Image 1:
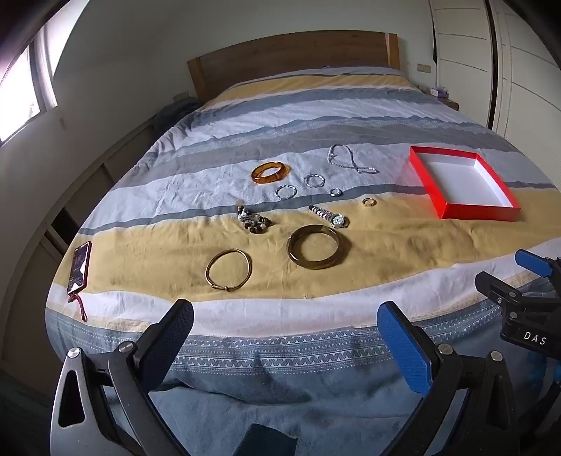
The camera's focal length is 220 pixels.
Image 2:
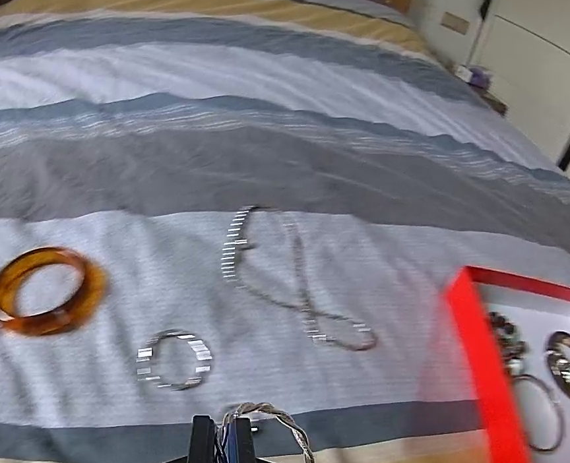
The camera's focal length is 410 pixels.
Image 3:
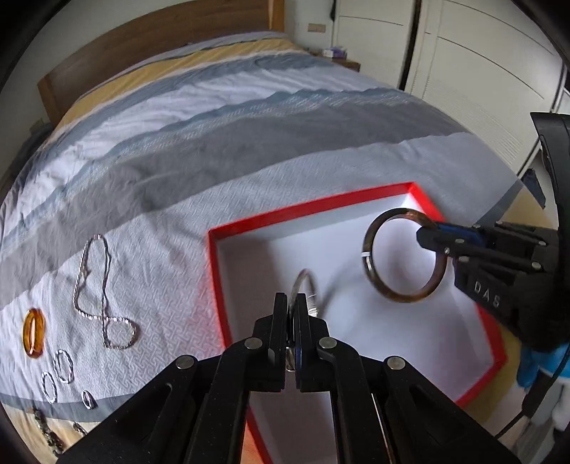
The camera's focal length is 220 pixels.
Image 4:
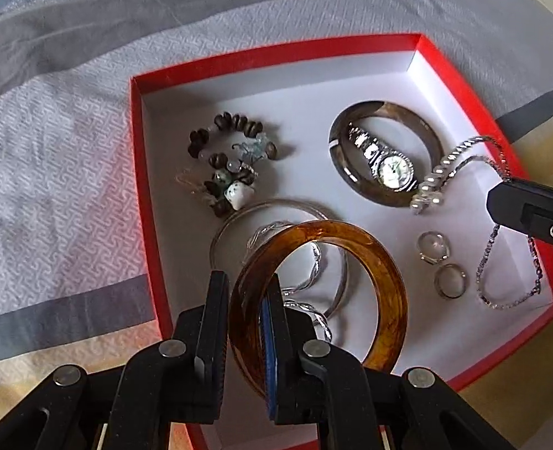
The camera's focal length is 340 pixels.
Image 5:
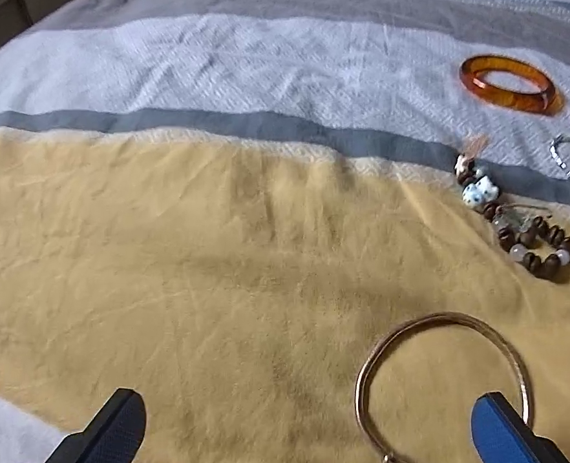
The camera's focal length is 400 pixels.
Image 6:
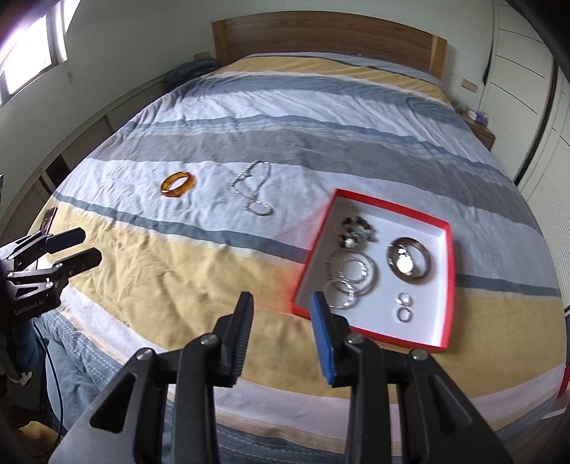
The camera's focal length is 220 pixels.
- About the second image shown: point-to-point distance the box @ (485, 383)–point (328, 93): 536 mm
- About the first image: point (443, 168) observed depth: 380 mm
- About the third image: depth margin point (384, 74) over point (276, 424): 985 mm
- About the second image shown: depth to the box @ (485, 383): 256 mm
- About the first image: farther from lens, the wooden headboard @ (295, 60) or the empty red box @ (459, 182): the wooden headboard
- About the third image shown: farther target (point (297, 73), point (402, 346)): point (297, 73)
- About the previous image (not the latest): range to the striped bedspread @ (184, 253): 173 mm
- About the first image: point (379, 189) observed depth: 354 mm
